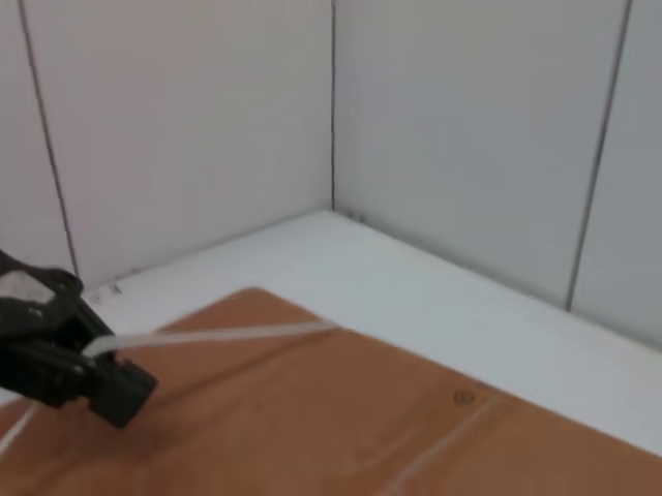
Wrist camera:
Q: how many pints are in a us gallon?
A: there are 8 us pints in a us gallon.
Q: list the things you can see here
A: a brown surface, pale strips, white wall panels, a white border around the brown area and a black gripper-like part.
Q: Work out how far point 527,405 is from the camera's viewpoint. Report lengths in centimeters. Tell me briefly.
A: Along the camera's viewing axis, point 527,405 is 57.9 cm out.
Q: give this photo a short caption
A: dark gripper over a brown surface
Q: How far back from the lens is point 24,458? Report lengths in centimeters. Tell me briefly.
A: From the lens, point 24,458 is about 51.8 cm away.
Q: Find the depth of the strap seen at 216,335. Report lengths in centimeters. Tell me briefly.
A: The strap seen at 216,335 lies at roughly 67.3 cm from the camera.
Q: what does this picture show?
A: a slightly blurry view of a brown surface with pale strips on it, set in a white corner with panelled walls, and a dark gripper-like part at the left.
